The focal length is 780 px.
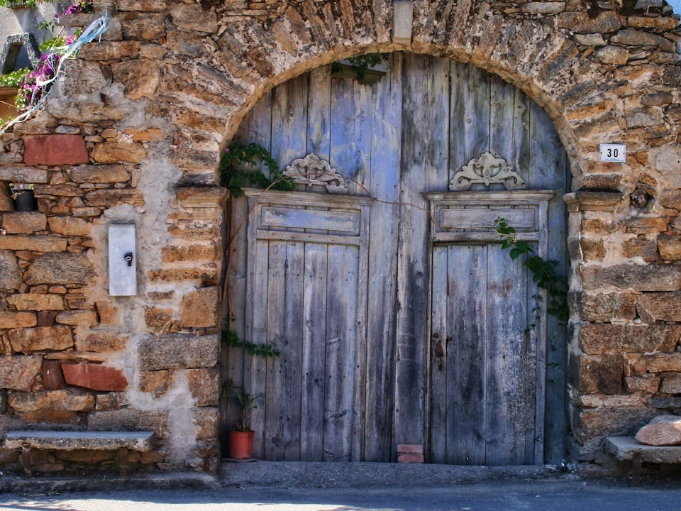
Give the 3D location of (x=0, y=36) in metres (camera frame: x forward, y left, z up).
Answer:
(8.32, 3.62, 2.33)

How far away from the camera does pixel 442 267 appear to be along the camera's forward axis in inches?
194

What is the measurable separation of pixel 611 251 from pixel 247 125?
2.33 meters

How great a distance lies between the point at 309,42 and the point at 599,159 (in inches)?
72.2

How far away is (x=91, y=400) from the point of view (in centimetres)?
447

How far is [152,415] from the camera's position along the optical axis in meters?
4.50

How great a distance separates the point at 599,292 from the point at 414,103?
1622mm

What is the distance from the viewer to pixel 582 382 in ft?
15.0

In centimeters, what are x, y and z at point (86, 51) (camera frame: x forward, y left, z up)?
(450, 146, 117)

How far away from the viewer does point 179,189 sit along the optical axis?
14.6 ft

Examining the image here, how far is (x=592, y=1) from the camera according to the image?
4607mm

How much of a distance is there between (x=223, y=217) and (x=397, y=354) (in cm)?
138

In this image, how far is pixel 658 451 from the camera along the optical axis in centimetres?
429

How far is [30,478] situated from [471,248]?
2913 millimetres

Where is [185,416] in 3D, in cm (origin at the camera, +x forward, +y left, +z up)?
(452, 90, -93)

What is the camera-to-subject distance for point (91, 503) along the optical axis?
408cm

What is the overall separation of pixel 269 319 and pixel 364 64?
169cm

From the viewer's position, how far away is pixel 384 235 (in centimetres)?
493
